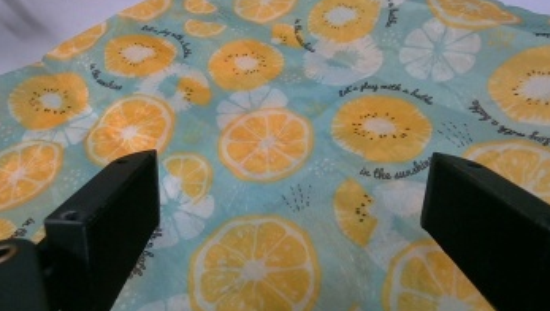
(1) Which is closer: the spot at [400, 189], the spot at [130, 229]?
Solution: spot at [130, 229]
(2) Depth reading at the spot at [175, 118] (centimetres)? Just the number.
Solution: 19.5
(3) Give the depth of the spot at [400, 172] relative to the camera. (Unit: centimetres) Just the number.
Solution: 16.4
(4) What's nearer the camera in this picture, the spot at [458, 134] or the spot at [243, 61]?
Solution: spot at [458, 134]
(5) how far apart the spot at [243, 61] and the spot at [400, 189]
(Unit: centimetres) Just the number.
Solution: 12.5
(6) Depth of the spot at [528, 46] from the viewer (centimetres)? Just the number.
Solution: 20.1
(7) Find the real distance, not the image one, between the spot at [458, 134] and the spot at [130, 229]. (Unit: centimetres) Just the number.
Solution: 15.7
